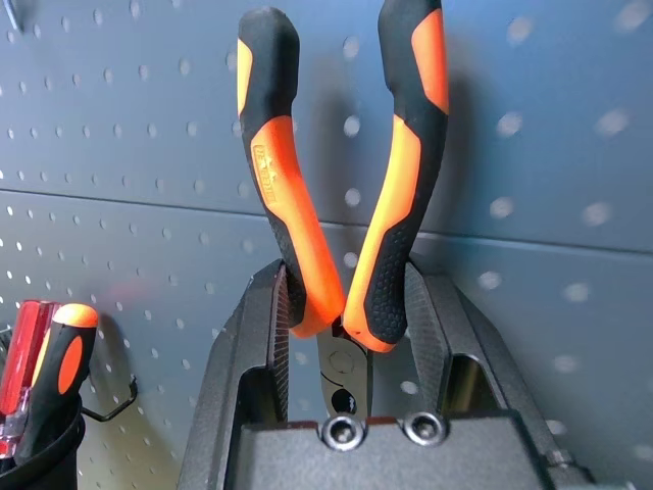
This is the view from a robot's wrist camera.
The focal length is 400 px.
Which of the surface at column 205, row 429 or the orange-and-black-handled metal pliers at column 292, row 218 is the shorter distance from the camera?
The surface at column 205, row 429
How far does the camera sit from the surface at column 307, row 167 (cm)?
About 15.7 centimeters
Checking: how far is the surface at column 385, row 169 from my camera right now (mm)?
About 141 millimeters
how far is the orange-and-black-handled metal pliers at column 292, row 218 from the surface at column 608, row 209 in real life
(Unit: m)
About 0.091 meters
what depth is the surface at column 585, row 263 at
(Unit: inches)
About 4.8 inches
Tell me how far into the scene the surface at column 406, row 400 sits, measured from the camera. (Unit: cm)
About 15.9 centimeters
